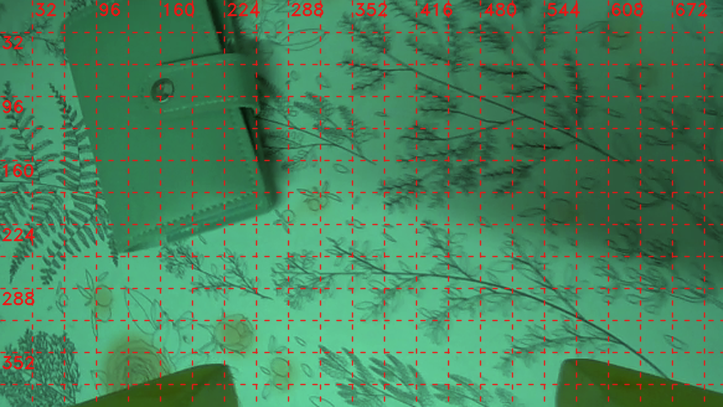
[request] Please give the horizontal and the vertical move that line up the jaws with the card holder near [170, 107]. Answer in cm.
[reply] 8.9 left, then 2.3 up
